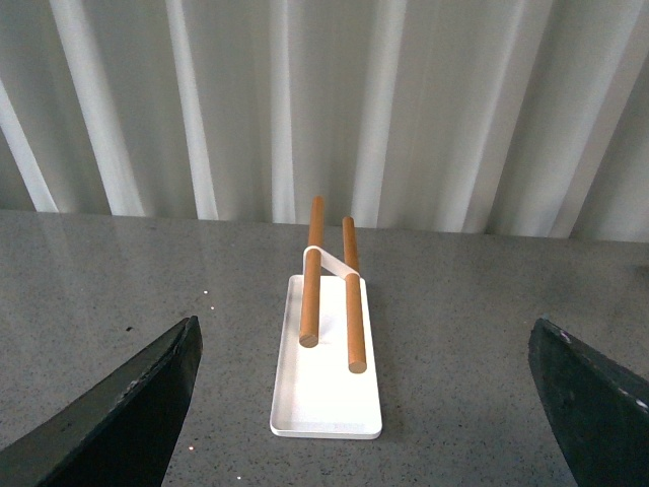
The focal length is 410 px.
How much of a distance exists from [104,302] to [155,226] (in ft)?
0.693

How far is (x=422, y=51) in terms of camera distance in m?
0.579

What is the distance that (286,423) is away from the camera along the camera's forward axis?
0.386 metres

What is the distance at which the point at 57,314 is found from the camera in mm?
510

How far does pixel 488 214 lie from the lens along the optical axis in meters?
0.734

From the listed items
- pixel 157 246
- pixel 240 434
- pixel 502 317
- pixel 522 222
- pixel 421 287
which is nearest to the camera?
pixel 240 434

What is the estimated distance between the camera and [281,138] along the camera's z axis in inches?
25.76

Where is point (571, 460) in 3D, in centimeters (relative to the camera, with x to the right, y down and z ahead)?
(5.3, 4.5, 8.5)

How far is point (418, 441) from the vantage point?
377 mm

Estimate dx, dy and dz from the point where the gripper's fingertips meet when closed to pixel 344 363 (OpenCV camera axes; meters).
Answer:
(0.014, 0.106, 0.350)

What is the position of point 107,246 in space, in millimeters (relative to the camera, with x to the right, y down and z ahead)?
(-351, -6, 653)

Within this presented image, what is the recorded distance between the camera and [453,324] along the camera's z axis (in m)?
0.525

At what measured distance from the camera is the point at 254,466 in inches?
13.82

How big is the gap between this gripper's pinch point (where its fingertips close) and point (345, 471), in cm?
30.2

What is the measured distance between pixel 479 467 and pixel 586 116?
21.39 inches

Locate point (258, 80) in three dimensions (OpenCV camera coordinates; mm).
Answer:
(-104, -266, 632)

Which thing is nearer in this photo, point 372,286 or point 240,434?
point 240,434

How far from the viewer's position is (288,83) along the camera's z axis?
59.3 centimetres

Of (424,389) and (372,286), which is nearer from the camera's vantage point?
(424,389)

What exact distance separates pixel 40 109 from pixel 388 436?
0.716 m

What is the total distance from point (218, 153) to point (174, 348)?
0.627m

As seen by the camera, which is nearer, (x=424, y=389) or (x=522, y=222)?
(x=424, y=389)

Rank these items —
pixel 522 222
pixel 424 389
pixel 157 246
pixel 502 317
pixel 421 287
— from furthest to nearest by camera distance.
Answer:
pixel 522 222, pixel 157 246, pixel 421 287, pixel 502 317, pixel 424 389

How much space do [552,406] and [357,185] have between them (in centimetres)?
63.5

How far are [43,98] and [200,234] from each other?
331 mm

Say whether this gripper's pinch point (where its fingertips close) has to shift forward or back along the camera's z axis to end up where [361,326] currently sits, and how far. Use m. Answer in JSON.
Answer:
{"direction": "forward", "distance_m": 0.241}

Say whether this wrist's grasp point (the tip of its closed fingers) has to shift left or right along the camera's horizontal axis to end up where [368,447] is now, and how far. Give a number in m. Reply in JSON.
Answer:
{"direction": "right", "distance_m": 0.032}
